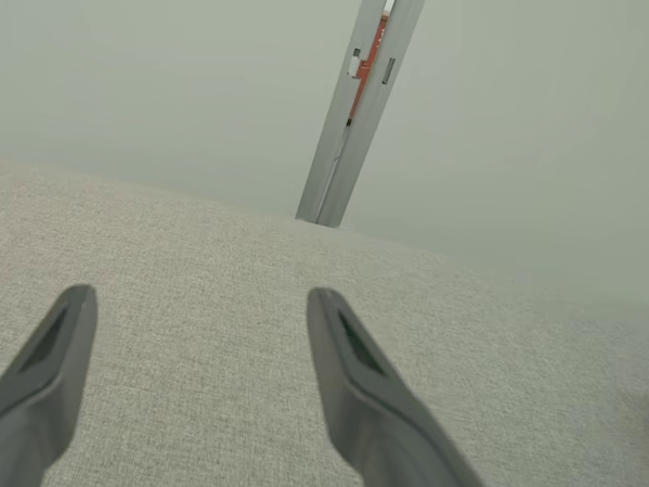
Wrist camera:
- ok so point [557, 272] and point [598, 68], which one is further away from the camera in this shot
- Point [557, 272]
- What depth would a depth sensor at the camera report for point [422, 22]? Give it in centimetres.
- 76.8 cm
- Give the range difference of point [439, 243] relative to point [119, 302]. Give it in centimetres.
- 61.6 cm
